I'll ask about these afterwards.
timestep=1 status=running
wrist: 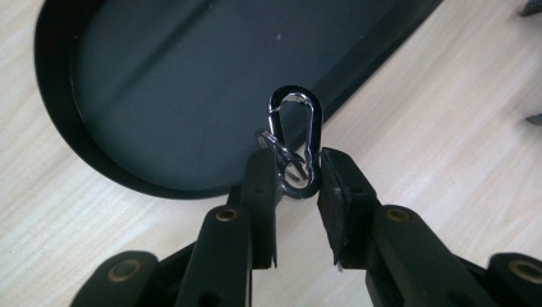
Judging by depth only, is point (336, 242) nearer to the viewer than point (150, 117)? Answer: Yes
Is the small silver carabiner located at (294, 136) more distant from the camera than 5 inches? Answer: Yes
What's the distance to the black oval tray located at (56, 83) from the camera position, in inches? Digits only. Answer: 6.0
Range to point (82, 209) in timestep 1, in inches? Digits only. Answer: 6.7
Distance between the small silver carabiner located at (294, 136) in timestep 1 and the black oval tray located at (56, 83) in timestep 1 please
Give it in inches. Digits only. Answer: 5.6
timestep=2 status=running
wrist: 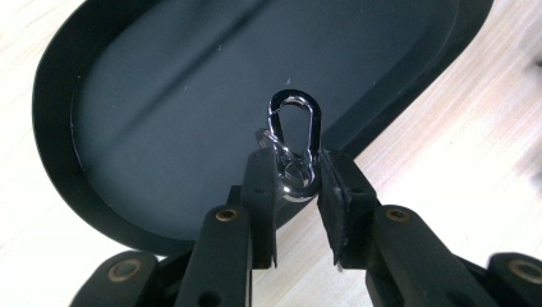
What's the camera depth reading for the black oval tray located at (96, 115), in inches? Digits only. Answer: 6.4
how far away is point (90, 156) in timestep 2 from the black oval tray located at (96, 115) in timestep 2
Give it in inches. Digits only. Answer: 1.0
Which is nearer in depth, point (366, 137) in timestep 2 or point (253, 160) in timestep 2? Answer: point (253, 160) in timestep 2
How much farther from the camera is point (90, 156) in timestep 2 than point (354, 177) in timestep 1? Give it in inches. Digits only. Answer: 3.0
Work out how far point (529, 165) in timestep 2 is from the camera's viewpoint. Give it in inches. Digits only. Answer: 8.0
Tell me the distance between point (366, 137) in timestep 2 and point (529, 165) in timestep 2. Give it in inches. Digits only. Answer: 5.2
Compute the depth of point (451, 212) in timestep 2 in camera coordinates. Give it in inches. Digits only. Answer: 7.6
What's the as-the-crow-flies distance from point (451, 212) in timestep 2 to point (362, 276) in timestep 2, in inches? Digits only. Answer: 3.1
